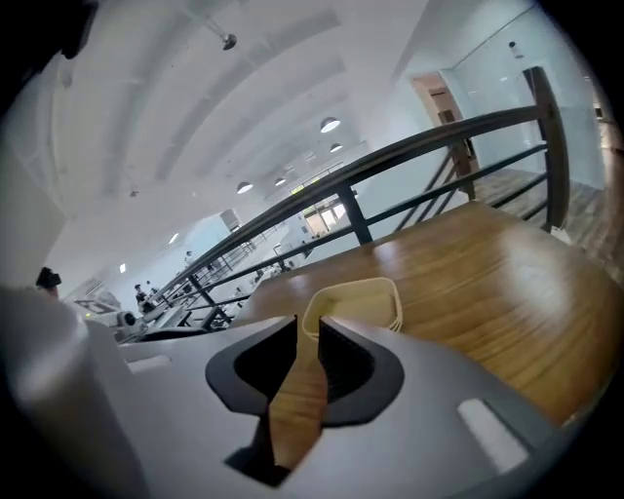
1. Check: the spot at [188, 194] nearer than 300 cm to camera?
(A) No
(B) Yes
(A)
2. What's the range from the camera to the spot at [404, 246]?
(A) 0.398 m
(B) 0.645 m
(A)
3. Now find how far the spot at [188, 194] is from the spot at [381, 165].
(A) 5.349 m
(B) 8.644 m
(A)
